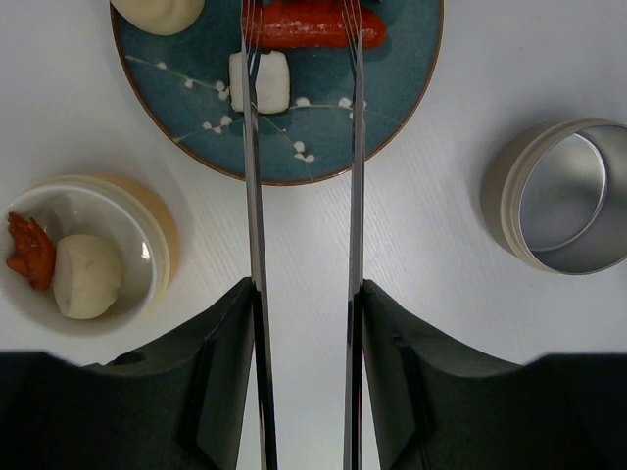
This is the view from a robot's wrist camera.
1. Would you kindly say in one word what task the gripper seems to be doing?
Grasping
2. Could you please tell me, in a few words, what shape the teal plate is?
Round, with a curved rim
3. How much distance separates the camera from the point at (x=353, y=22) (cm)? Use a full sentence.
From where the picture was taken, the point at (x=353, y=22) is about 24.8 centimetres away.
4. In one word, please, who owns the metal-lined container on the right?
Unknown
5. For this image, determine the depth of the teal plate seen at (x=391, y=88). Report lengths in cm. Use a full sentence.
The camera sees the teal plate seen at (x=391, y=88) at a depth of 27.1 centimetres.
